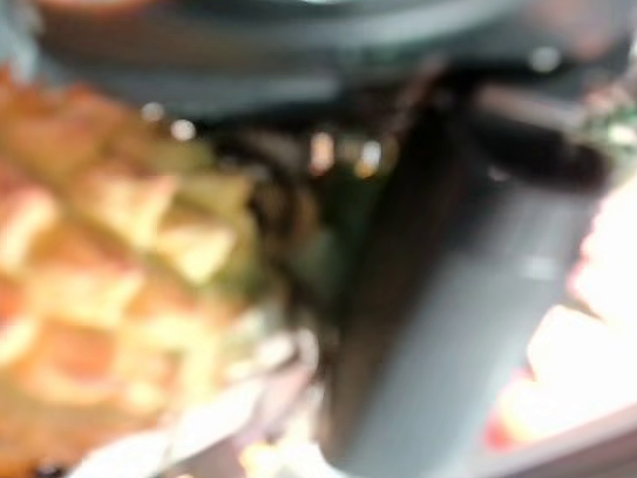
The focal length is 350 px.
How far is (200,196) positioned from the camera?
0.093 m

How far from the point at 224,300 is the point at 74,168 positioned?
4.7 cm

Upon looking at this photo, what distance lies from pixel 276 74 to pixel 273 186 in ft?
0.075

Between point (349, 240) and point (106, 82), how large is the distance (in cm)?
5.5

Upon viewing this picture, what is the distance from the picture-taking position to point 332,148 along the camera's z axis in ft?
0.251

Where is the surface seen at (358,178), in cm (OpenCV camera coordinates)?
(0.8, -1.2, 7.4)

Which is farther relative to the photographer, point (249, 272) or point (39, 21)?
point (249, 272)

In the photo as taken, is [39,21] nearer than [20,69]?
Yes

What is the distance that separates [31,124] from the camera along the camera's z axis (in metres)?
0.089

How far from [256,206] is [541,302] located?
56 mm

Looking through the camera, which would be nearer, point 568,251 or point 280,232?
point 568,251

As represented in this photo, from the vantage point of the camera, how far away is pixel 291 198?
77mm

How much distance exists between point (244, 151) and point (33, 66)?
59 millimetres

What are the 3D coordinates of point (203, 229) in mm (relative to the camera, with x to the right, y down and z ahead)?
(-29, -2, 92)

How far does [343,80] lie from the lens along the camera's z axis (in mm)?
61

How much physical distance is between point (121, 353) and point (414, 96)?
3.25 inches

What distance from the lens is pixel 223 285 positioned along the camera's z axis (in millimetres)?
95

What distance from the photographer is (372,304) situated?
2.65 inches

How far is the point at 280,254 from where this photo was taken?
0.101m

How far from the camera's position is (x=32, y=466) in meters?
0.090

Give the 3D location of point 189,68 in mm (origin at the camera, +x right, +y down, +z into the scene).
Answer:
(-22, -29, 62)
